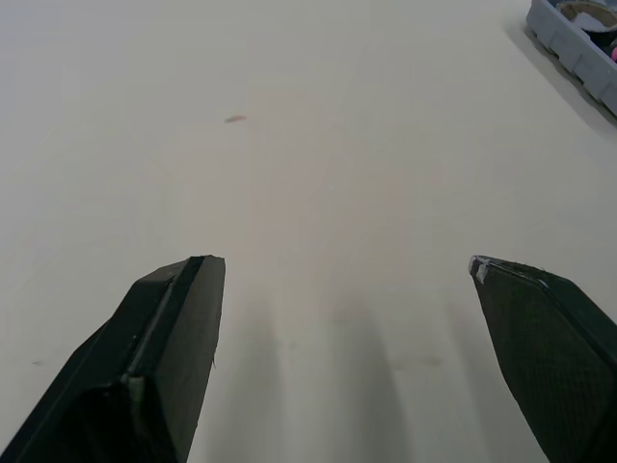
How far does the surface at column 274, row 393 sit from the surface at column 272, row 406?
4mm
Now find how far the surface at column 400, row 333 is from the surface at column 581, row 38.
209mm
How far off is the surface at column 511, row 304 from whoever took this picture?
82mm
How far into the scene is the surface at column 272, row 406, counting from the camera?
119mm
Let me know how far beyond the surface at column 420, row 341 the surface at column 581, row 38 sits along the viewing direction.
85mm
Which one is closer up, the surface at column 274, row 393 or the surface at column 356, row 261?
The surface at column 274, row 393
